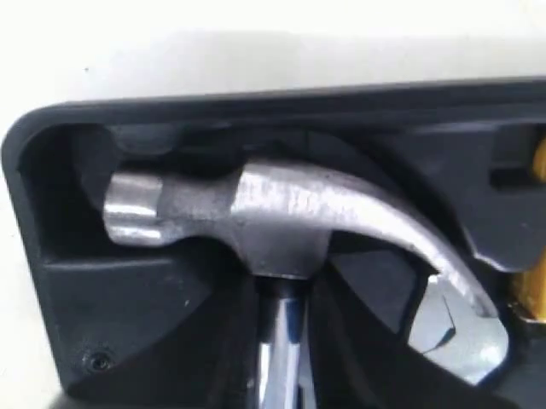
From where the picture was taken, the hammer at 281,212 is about 0.095 m away.
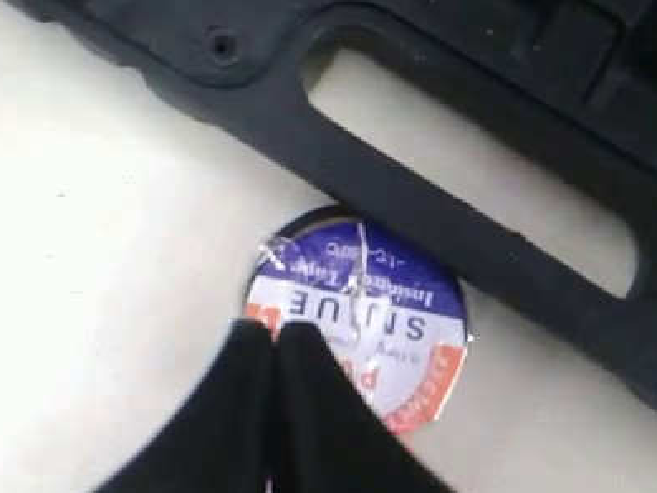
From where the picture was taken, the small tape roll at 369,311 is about 0.190 m away.
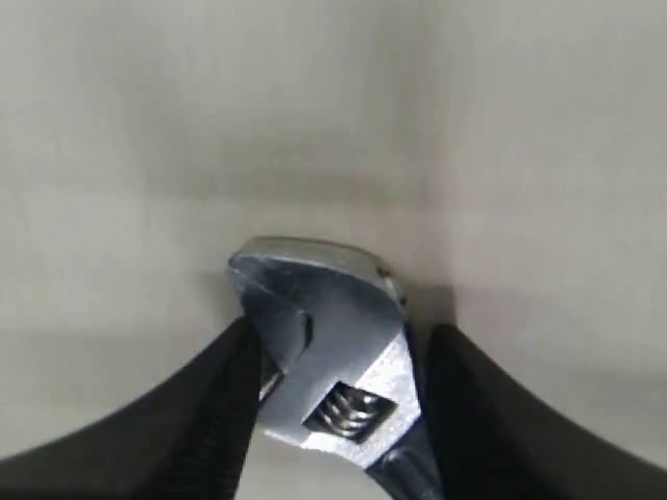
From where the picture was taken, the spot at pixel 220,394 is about 0.081 m away.
